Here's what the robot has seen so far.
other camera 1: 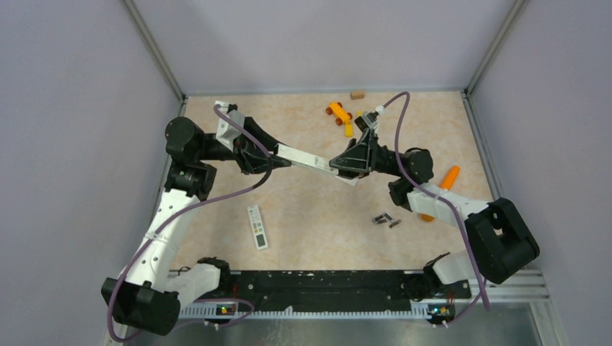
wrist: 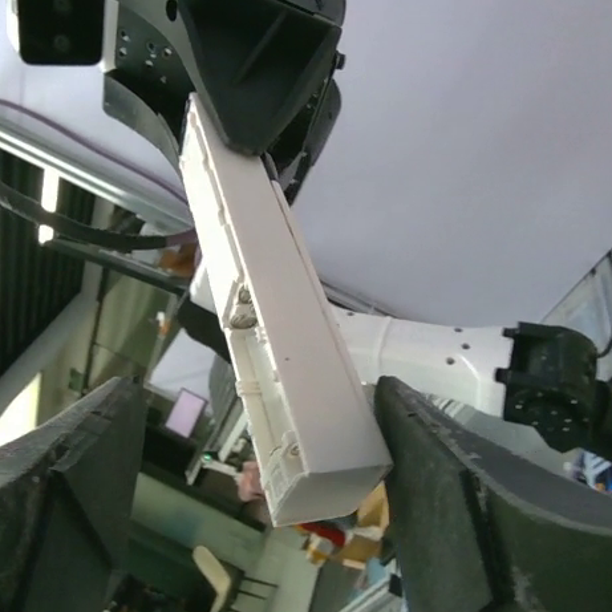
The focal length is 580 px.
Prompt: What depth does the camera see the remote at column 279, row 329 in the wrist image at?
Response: 6 inches

